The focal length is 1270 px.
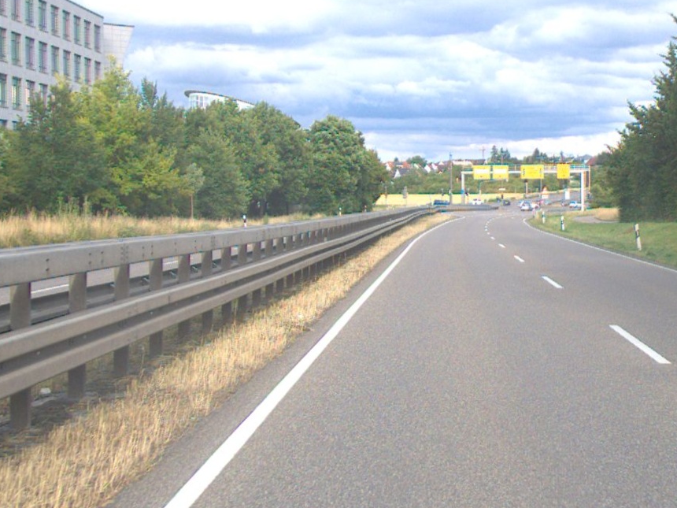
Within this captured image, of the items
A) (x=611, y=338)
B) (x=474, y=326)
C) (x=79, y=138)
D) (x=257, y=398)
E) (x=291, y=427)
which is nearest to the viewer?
(x=291, y=427)

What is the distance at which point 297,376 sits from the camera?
11610mm

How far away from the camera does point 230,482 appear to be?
23.7ft

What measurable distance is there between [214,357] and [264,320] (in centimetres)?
425

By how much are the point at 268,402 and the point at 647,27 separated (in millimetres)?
33536

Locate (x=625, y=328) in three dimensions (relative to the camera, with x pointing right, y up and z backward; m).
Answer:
(3.62, -0.91, -15.82)

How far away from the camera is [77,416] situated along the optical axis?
30.6 feet

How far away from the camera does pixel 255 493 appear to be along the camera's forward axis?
22.7 ft

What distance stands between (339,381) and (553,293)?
1195cm

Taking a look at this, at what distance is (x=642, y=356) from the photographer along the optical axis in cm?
1300

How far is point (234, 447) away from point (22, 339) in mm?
1572

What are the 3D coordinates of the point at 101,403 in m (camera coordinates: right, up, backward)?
(-1.78, -1.08, -9.96)

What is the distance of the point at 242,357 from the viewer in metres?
12.2

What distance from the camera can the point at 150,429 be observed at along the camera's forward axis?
8.53m

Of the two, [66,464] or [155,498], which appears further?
[66,464]

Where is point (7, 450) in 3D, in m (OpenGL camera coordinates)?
(-1.99, -1.13, -8.03)

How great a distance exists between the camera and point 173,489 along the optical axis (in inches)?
277

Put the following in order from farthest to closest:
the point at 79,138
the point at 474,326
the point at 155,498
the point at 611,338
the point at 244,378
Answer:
the point at 79,138 → the point at 474,326 → the point at 611,338 → the point at 244,378 → the point at 155,498

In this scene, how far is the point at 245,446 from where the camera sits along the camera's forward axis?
8.26m

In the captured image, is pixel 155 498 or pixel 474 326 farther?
pixel 474 326

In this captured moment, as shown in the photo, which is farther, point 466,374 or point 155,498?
point 466,374

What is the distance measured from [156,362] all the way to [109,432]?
13.7ft

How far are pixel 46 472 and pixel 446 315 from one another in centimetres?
1115
